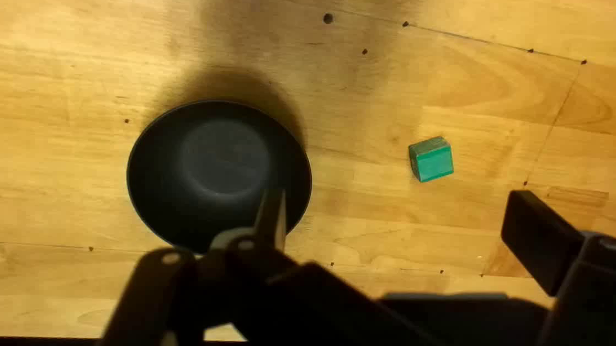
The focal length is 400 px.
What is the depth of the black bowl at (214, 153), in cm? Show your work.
Physical size ≈ 17.1 cm
Opposite edges: (130, 194), (303, 151)
Size in the image = √((303 - 130)² + (194 - 151)²) = 178 px
Depth = focal length · physical size / size in the image = 400 · 17.1 / 178 = 38.4 cm
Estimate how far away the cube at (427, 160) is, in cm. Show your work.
Physical size ≈ 4.5 cm
Opposite edges: (411, 165), (451, 153)
Size in the image = √((451 - 411)² + (165 - 153)²) = 42 px
Depth = focal length · physical size / size in the image = 400 · 4.5 / 42 = 42.9 cm
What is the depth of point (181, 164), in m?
0.428
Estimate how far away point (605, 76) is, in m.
0.444
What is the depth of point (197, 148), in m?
0.423
